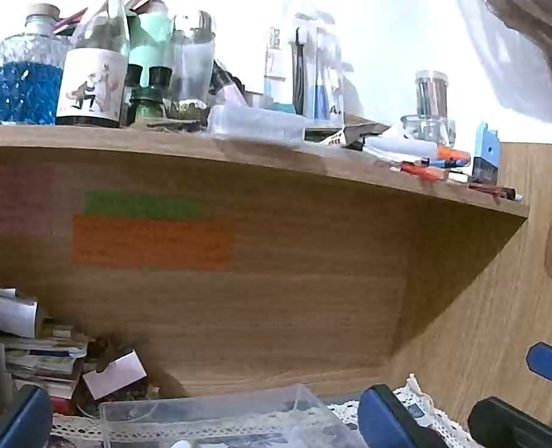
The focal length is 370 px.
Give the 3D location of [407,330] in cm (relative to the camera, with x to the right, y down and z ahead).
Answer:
(22.9, 17.0, 58.4)

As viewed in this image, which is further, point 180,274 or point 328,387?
point 328,387

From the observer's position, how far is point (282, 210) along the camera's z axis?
0.51 m

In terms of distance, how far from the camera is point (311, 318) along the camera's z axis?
54.6cm

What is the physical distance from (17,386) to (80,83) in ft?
1.01

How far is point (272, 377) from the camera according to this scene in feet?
1.75

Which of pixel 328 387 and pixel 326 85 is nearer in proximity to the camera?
pixel 326 85

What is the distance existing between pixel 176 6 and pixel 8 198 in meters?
0.33

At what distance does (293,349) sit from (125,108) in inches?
16.47

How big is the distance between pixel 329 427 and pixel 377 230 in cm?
30.7

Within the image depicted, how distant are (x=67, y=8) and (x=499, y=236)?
2.094 ft

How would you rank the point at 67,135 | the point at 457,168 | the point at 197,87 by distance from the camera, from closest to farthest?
the point at 67,135 → the point at 197,87 → the point at 457,168

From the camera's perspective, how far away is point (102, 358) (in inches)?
14.18

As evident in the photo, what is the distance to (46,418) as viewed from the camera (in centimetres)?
8.1

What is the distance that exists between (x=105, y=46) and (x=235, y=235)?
0.980ft

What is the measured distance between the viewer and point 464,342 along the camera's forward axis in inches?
18.44

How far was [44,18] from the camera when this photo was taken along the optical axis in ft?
0.74

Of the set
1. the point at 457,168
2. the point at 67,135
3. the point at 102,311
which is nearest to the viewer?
the point at 67,135

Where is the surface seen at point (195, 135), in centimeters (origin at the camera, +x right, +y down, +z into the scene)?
(-5.1, -5.9, 23.7)

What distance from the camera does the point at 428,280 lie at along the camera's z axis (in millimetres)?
559

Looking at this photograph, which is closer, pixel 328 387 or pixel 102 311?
pixel 102 311

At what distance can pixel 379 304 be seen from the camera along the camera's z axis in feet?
1.94

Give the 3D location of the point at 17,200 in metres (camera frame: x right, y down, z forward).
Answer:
(-0.308, -0.040, 0.370)
